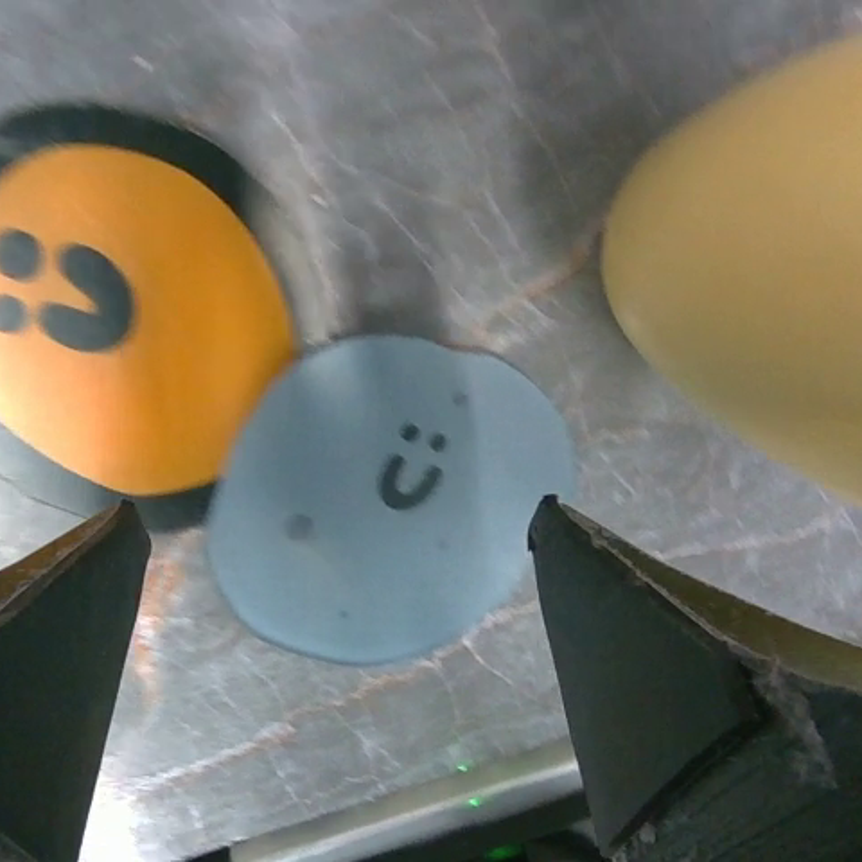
Where would the yellow mug land, top or bottom, once the image is given a quarter-turn counterclockwise? Answer: top
From the wrist camera's view, on which side of the gripper, right or left, could another object sit without sharing the yellow mug's side? Answer: left
